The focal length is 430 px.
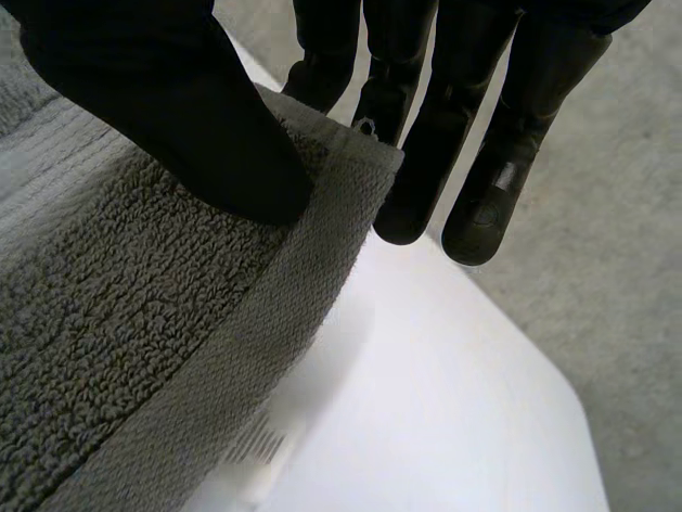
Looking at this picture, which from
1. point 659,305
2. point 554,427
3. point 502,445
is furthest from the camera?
point 659,305

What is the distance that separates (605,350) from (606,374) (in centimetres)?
3.3

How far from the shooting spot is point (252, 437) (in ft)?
0.58

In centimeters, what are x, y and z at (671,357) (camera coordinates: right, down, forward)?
(39.2, 12.0, 50.6)

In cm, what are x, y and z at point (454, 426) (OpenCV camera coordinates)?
(7.5, 11.2, 28.1)

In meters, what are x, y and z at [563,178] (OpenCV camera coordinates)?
(0.258, -0.090, 0.495)

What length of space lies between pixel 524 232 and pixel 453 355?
0.25m

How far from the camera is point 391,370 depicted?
276mm

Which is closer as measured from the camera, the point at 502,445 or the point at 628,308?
the point at 502,445

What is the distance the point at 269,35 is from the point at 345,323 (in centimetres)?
46.7

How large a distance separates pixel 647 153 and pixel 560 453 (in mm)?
328

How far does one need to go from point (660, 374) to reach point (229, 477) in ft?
1.84

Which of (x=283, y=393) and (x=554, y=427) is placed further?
(x=554, y=427)

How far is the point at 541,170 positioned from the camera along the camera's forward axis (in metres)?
0.50

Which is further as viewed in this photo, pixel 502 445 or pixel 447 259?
pixel 447 259

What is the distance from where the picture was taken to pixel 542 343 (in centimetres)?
55.4

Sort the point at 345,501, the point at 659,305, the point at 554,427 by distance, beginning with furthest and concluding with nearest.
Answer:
the point at 659,305 > the point at 554,427 > the point at 345,501

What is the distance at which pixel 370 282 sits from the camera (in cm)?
34.5

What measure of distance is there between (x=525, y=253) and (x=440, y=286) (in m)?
0.16

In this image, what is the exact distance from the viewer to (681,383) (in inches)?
20.12

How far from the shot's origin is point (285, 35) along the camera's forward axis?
56.8 centimetres

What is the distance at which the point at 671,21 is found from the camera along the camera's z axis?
42.1cm

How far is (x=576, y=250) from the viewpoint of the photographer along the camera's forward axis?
0.51 metres
